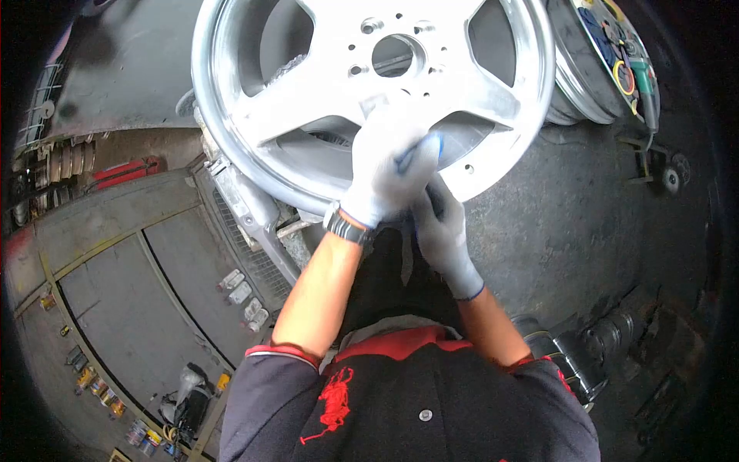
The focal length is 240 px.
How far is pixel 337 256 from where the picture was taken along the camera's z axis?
0.29 meters

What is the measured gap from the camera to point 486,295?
0.971ft

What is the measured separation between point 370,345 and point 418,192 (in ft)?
0.72

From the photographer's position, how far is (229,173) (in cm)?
41.4

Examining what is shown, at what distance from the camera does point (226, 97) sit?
23.3 cm

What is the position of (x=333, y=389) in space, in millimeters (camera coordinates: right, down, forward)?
(-33, 166, 216)

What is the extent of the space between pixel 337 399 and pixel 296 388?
51mm

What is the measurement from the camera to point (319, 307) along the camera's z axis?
0.29m

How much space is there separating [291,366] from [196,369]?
3.333 ft

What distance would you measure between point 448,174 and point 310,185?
0.801 feet

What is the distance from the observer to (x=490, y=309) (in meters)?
0.29

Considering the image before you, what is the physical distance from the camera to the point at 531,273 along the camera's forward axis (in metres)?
1.21

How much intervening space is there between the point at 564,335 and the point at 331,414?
84.89 inches

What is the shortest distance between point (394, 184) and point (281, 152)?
19.8 centimetres

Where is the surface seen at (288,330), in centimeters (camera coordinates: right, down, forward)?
(-10.3, 12.9, 29.4)

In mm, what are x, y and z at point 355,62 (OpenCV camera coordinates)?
(-12, -241, 264)

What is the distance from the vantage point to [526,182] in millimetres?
1048

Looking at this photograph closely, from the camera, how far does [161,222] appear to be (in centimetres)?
92.9
